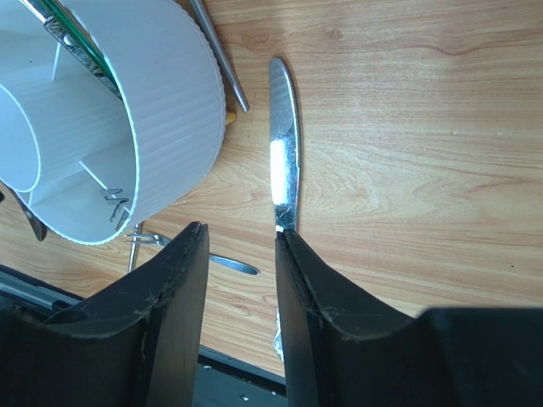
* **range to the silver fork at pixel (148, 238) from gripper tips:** 26.2 centimetres
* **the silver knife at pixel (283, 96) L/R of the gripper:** right
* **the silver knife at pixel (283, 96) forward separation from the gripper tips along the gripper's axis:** 12.3 centimetres
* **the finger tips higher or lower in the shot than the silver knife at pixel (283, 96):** lower
